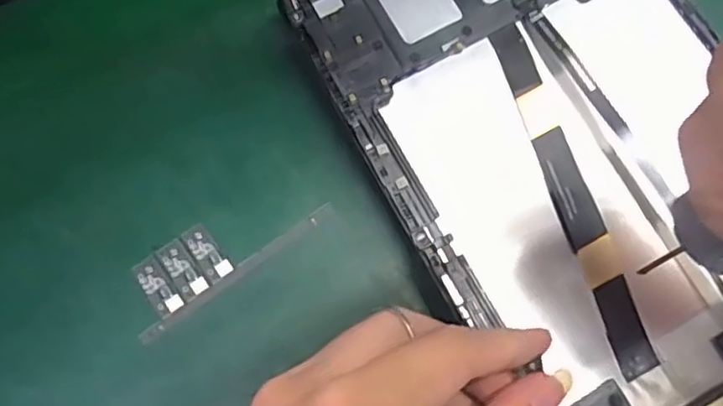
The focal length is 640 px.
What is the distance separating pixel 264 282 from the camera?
0.867 ft

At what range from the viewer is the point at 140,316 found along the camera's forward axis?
0.872 ft

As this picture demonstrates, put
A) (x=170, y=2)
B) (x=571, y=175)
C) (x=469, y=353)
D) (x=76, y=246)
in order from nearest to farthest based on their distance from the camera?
(x=469, y=353), (x=571, y=175), (x=76, y=246), (x=170, y=2)

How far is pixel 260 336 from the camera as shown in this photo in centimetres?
26.1

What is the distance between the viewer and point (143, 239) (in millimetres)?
275

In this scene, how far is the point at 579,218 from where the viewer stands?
0.809ft

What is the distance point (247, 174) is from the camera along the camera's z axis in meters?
0.29

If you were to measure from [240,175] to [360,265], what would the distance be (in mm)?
67

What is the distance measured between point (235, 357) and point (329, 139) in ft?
0.33

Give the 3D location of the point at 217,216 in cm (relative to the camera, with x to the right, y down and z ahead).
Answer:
(-6.2, 0.6, 27.9)

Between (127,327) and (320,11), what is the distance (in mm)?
154

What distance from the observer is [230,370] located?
0.26m

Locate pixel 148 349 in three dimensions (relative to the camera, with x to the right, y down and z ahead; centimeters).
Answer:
(-8.7, 5.9, 26.2)

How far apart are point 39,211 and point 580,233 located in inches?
9.06

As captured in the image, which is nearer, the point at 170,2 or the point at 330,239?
the point at 330,239

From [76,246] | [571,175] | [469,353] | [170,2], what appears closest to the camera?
[469,353]

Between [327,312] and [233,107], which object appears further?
[233,107]

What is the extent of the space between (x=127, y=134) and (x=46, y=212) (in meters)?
0.05

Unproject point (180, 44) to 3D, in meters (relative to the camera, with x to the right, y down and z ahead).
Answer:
(-0.086, -0.075, 0.306)

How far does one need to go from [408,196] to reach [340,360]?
0.273ft

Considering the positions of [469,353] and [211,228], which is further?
[211,228]

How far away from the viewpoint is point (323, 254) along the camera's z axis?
0.27 meters

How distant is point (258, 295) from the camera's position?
0.26m
